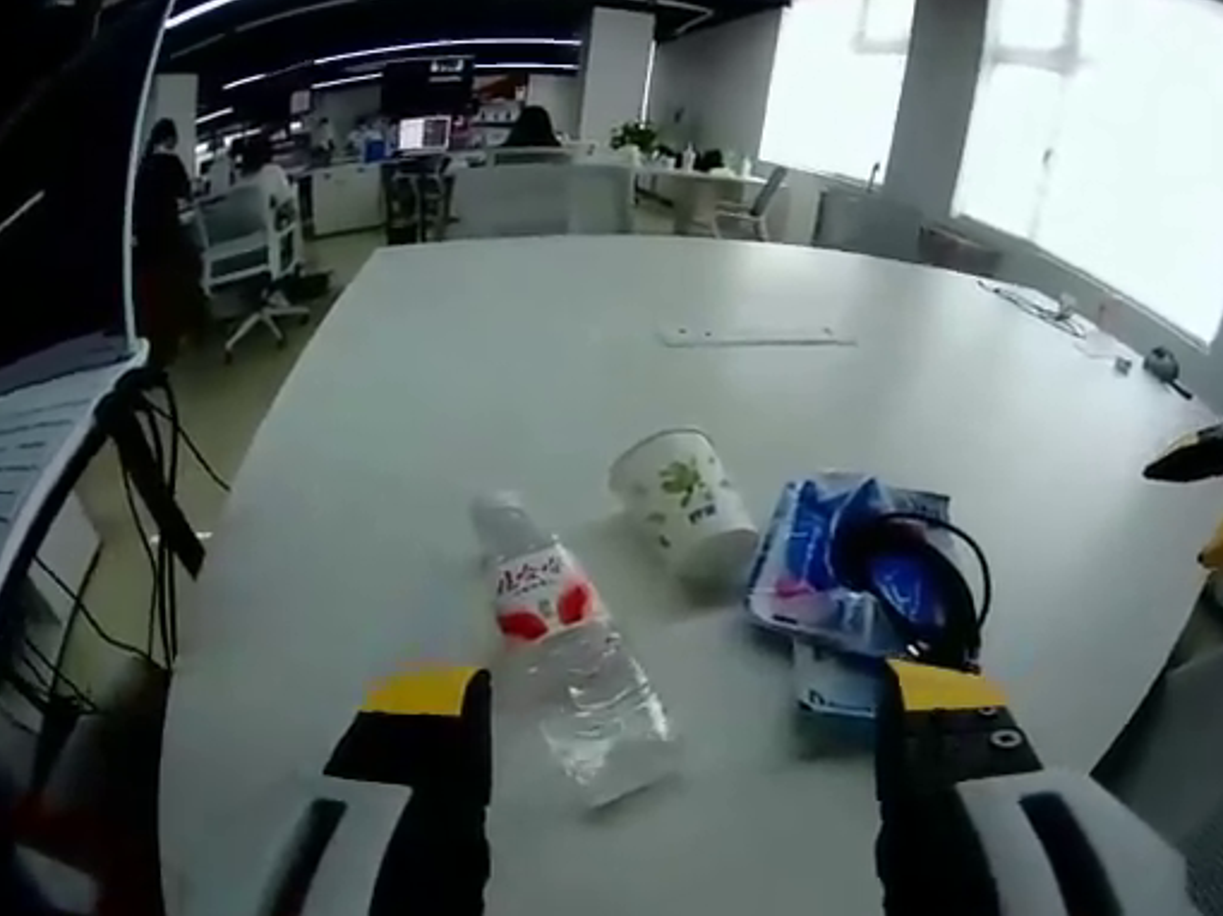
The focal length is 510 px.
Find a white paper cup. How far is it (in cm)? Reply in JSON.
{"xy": [672, 480], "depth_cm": 28.5}
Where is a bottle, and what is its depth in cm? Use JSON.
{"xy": [569, 672], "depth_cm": 19.2}
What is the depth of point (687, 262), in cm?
92.2
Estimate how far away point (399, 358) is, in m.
0.481
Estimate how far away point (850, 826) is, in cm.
17.7
